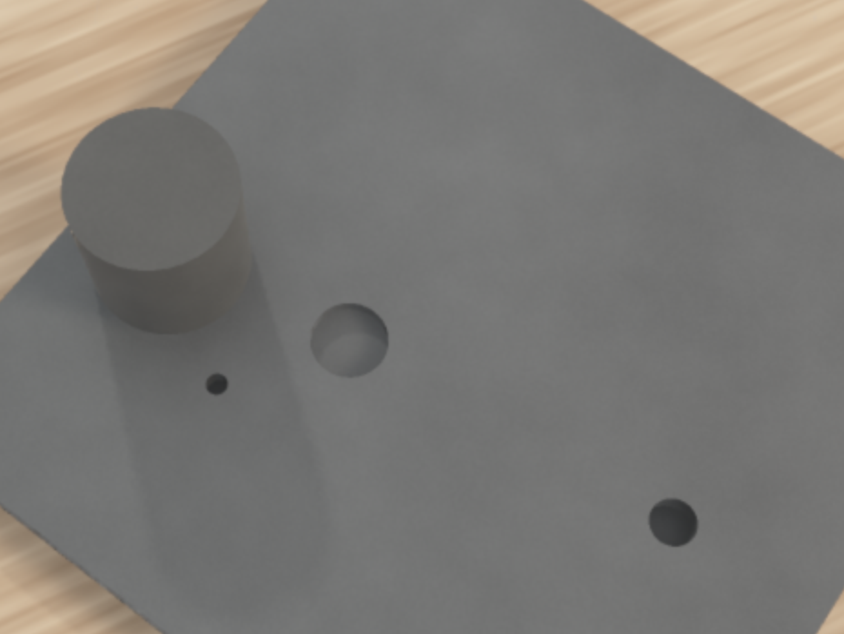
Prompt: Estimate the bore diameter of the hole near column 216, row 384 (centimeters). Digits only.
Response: 0.5

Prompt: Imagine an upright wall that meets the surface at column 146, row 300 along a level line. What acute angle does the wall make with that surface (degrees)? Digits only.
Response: 0

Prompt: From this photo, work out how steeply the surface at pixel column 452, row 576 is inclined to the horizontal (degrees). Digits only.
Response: 0

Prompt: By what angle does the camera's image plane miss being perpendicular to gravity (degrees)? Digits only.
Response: 21

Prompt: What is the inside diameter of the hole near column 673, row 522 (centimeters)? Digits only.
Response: 1.0

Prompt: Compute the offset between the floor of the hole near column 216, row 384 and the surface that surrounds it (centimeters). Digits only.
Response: 0.5

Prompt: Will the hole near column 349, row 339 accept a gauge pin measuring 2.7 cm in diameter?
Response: No.

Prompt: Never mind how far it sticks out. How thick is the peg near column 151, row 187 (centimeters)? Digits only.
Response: 3.6

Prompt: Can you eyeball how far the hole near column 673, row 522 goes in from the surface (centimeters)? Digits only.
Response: 0.8

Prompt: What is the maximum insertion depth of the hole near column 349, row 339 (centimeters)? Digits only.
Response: 0.4

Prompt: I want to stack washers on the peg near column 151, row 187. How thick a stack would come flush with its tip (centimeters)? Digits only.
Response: 3.6

